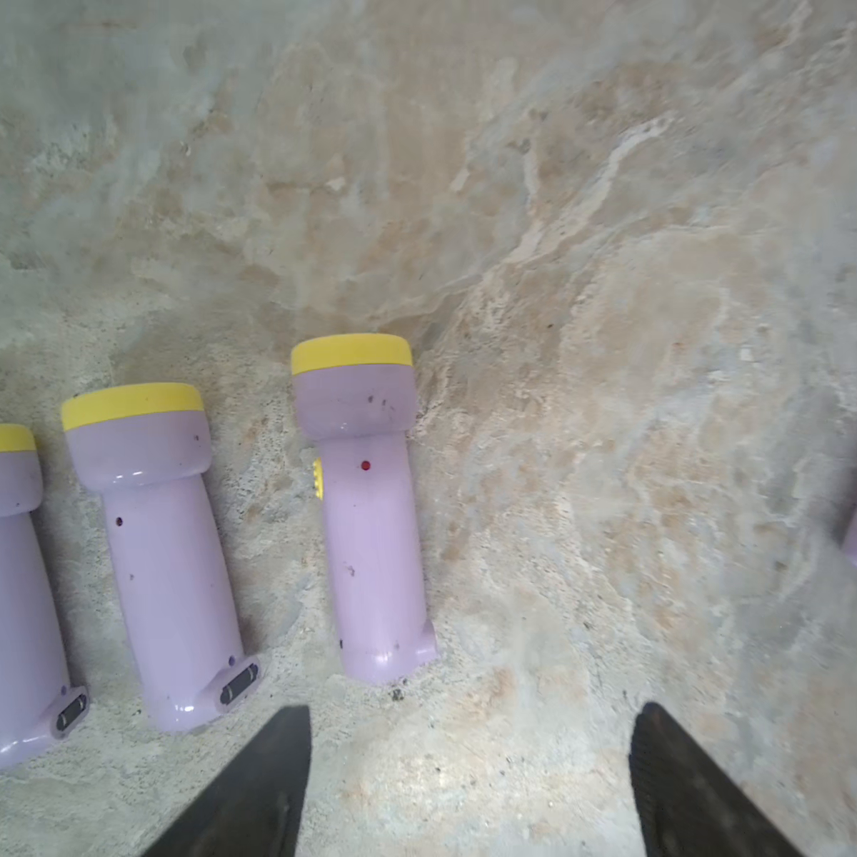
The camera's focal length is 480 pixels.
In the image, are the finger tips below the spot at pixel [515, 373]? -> Yes.
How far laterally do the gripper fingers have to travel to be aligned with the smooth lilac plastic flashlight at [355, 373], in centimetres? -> 4.0 cm left, roughly.
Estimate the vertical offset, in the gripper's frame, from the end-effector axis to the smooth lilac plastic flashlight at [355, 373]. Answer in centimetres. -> It's 3.5 cm up in the gripper's frame.
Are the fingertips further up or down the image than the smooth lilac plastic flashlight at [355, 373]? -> The fingertips are further down in the image.
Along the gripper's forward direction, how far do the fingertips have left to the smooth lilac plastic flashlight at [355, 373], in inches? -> Estimated 3.8 in.
